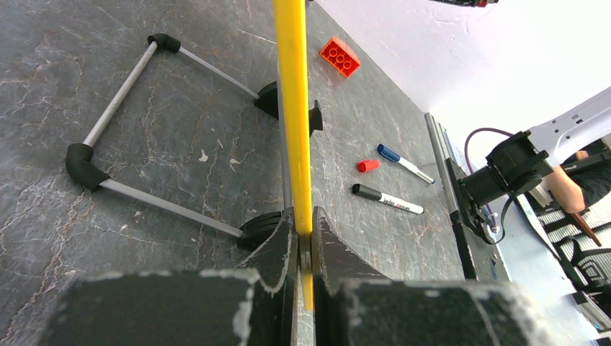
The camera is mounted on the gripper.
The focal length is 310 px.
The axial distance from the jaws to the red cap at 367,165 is 16 centimetres.
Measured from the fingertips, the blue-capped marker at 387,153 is 32 centimetres away.
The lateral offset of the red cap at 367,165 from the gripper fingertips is 7 centimetres to the right.
